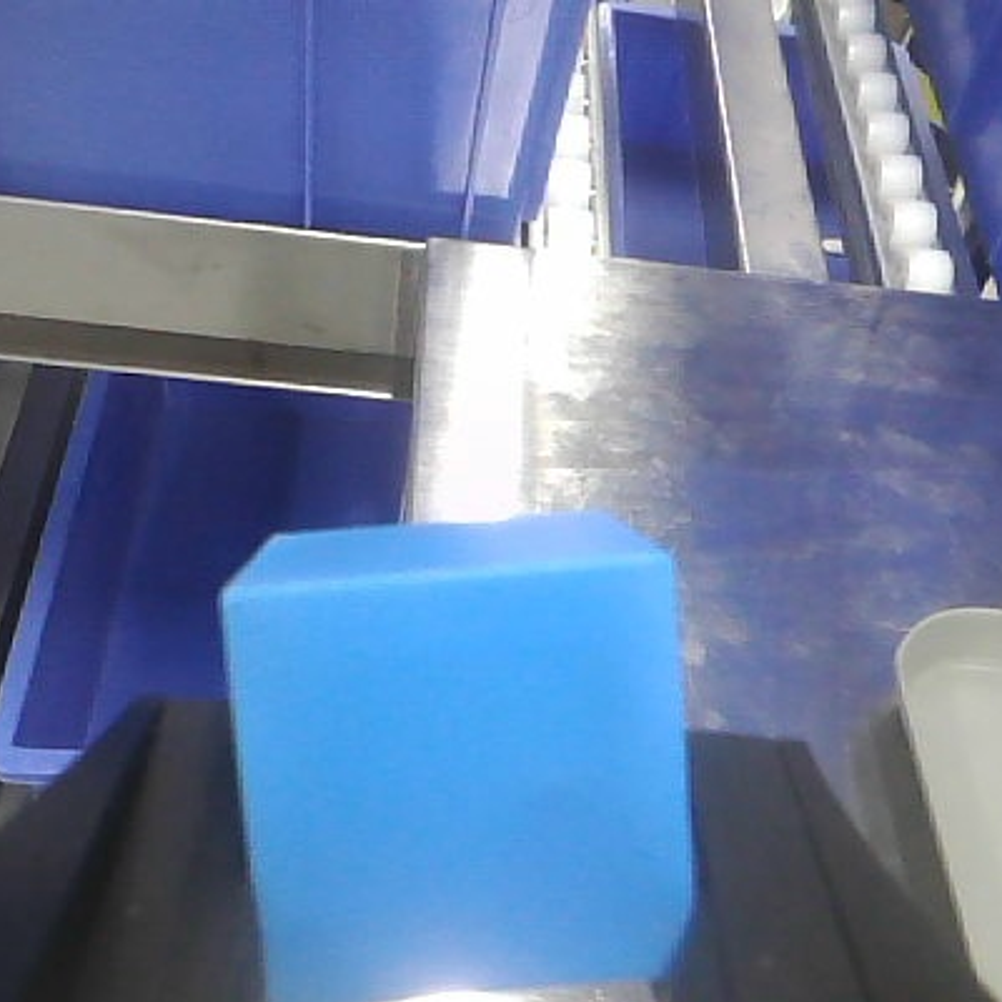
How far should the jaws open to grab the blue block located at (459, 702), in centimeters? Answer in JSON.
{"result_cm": 3.4}

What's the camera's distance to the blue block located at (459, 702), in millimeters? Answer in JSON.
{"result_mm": 92}

